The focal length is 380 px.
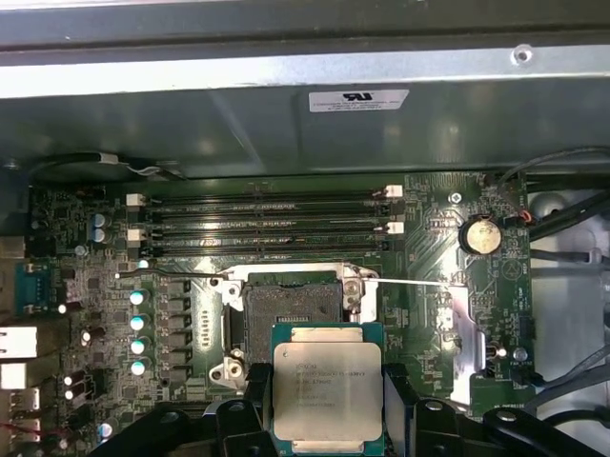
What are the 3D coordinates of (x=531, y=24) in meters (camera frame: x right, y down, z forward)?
(0.048, -0.044, 0.078)

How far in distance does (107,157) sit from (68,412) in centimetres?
15.5

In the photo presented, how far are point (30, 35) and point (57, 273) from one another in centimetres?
18.8

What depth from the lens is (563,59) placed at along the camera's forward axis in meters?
0.079

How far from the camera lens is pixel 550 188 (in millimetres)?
240

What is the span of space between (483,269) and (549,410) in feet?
0.330

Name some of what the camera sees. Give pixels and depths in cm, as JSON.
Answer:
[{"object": "cpu", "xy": [326, 390], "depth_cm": 14.9}, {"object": "case wall", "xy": [287, 86], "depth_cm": 8.2}]

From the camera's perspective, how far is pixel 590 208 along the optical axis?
230 millimetres

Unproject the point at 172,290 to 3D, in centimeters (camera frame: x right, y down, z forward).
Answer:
(-7.6, 3.4, 22.2)

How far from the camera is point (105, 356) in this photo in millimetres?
228

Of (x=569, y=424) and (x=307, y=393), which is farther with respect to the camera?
(x=569, y=424)

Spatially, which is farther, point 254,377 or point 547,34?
point 254,377

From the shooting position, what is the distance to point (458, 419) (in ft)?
0.359

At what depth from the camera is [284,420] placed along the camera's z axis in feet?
0.490

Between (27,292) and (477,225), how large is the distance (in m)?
0.267

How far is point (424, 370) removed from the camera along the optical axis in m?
0.224

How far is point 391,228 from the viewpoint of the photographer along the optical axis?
211 mm

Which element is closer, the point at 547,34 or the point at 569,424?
the point at 547,34
